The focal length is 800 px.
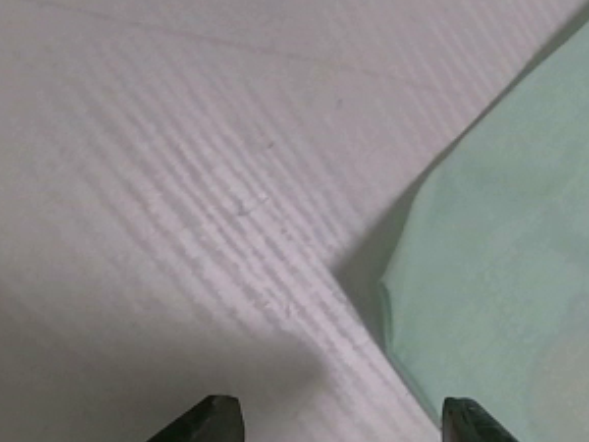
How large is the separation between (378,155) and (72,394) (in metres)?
0.076

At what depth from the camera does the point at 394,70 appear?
6.57 inches

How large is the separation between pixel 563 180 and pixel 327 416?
0.081m

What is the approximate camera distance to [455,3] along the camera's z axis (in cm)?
17.2

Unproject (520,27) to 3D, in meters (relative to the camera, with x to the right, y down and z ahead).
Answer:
(0.051, -0.043, 0.180)

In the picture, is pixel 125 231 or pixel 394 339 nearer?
pixel 125 231

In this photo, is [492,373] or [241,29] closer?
[241,29]

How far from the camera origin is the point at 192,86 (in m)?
0.149

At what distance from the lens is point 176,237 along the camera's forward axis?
0.148 metres

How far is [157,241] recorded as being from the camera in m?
0.147

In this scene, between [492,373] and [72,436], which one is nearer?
[72,436]

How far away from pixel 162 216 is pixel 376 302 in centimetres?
4.9

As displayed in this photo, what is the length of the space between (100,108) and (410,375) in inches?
3.31

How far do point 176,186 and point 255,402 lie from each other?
4.5cm

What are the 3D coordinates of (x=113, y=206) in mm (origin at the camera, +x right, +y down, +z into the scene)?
(-31, -2, 144)

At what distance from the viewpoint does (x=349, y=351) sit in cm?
16.6

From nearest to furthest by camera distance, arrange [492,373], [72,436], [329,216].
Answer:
[72,436]
[329,216]
[492,373]

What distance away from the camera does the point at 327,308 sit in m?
0.163

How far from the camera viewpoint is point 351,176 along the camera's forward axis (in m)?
0.164

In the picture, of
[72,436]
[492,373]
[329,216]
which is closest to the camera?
[72,436]

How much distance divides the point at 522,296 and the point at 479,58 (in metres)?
0.055

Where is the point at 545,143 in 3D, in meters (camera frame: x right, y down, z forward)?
(0.059, -0.018, 0.185)

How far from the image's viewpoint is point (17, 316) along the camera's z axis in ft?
0.450
